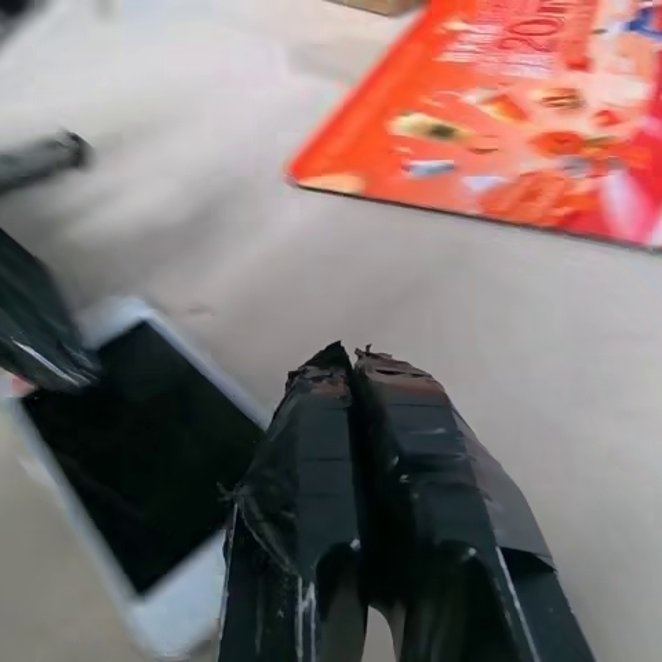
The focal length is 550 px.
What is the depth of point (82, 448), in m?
0.17
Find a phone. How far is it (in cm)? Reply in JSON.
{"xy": [126, 472], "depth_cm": 15.9}
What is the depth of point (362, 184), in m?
0.23
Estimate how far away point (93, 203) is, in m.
0.26
